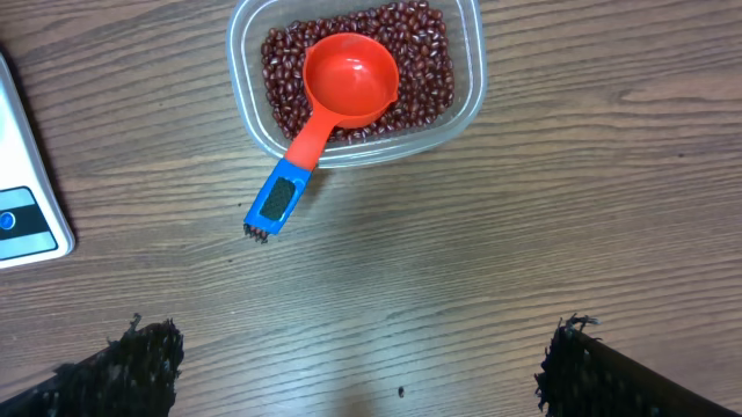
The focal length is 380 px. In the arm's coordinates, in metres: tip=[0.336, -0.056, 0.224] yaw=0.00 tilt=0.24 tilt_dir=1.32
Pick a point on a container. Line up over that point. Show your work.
Container: at (471, 80)
Spot straight below the gripper: (352, 195)
Error right in the image ≈ 0.077 m
Error up in the image ≈ 0.087 m
Image right, in the arm's axes = (cos(yaw), sin(yaw)) = (cos(0.00), sin(0.00)) = (1.000, 0.000)
Image up, in the arm's axes = (-sin(yaw), cos(yaw)) = (0.000, 1.000)
Move = error right × image right + error up × image up = 0.077 × (1.000, 0.000) + 0.087 × (0.000, 1.000) = (0.077, 0.087) m
Goal = tip + move = (0.336, -0.056) + (0.077, 0.087) = (0.413, 0.031) m
Distance to move = √(0.077² + 0.087²) = 0.116 m
Lined up before moving (within 0.02 m)? 0.116 ≥ 0.02, so no
